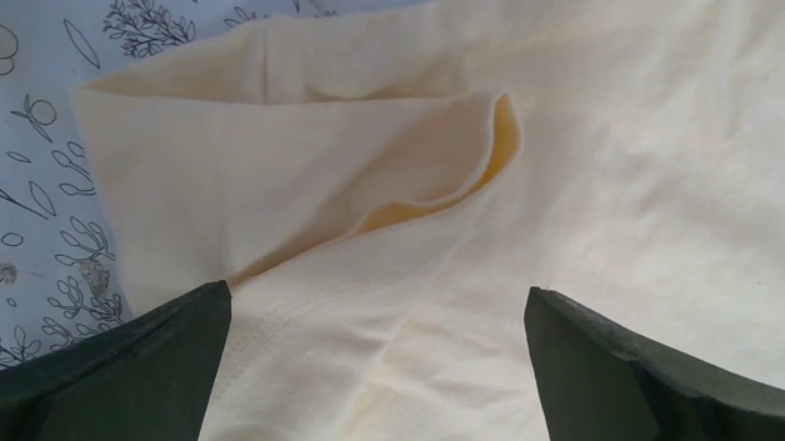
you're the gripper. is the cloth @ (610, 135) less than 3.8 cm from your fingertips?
No
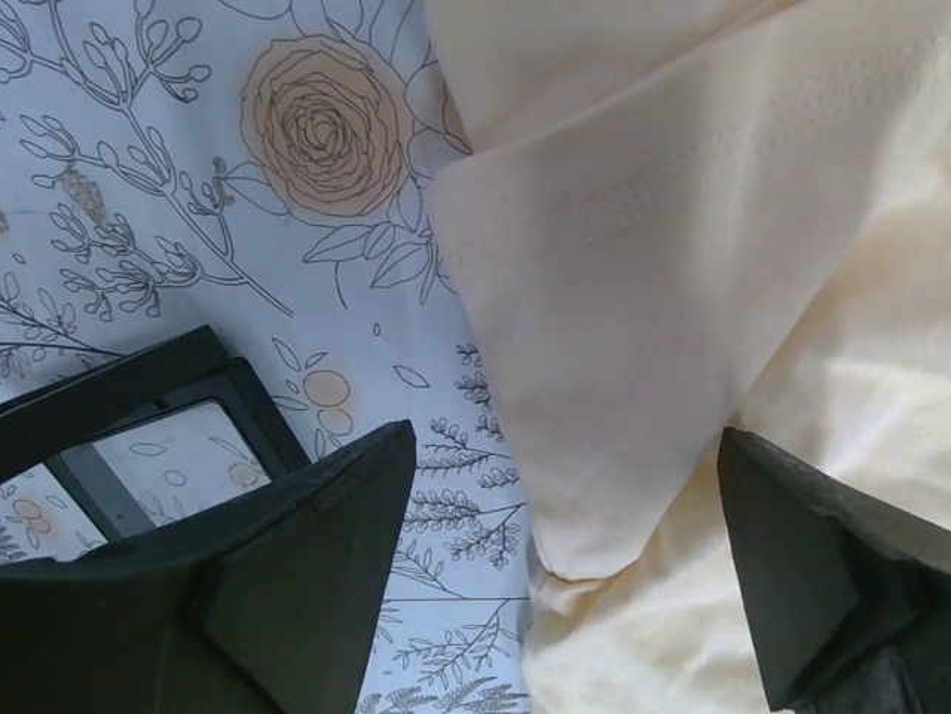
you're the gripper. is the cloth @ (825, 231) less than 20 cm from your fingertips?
Yes
